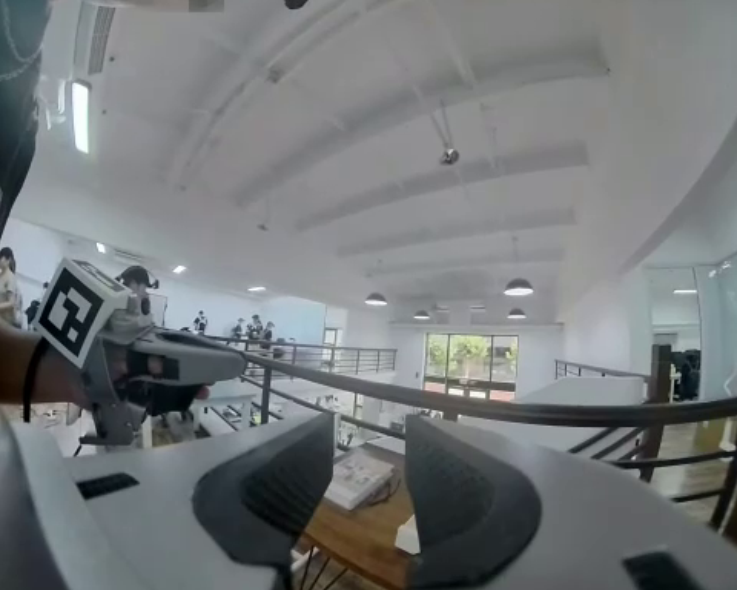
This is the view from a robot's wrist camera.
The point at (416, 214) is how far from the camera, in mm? 4635
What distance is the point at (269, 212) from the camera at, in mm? 5003
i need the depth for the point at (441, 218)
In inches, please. 185.1
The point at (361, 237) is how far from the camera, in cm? 594.0
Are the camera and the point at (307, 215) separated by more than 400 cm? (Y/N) Y.
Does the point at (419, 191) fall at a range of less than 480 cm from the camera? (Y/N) Y.
